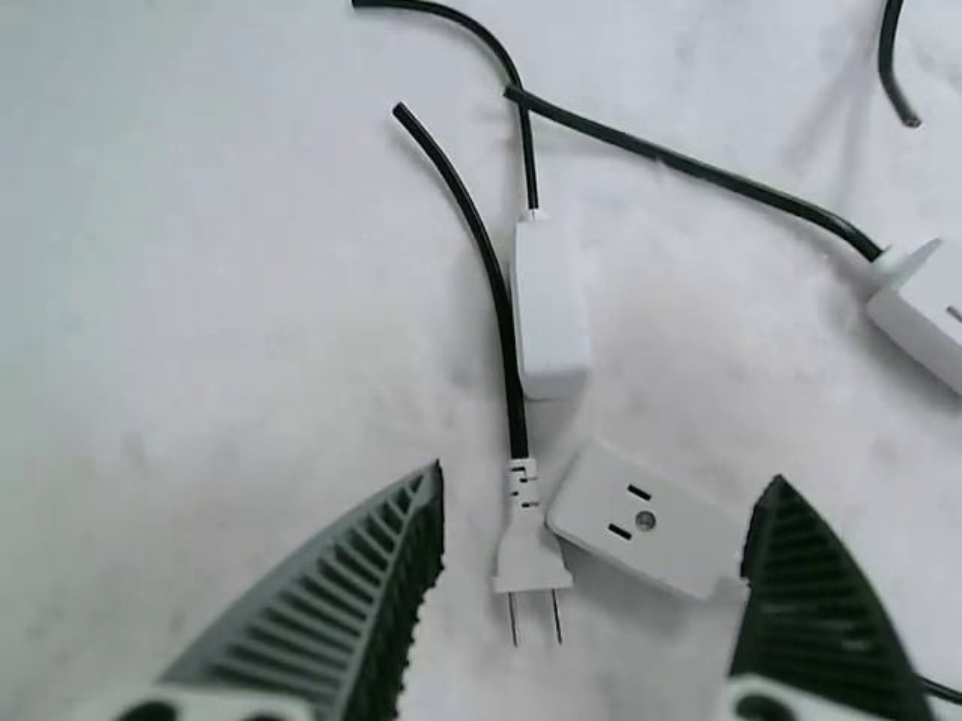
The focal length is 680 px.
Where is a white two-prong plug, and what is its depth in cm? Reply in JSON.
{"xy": [529, 549], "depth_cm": 19.2}
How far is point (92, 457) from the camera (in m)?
0.21
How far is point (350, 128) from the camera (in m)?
0.21
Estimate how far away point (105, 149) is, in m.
0.21
